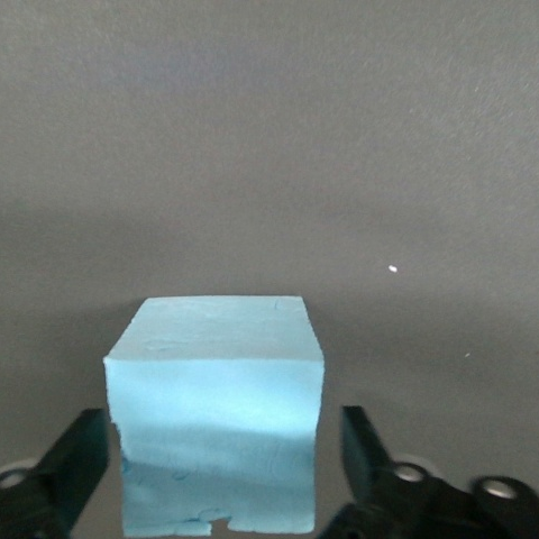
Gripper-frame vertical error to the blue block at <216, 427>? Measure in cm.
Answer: The tool-frame vertical offset from the gripper line to the blue block at <216, 427> comes out to 2.3 cm up.
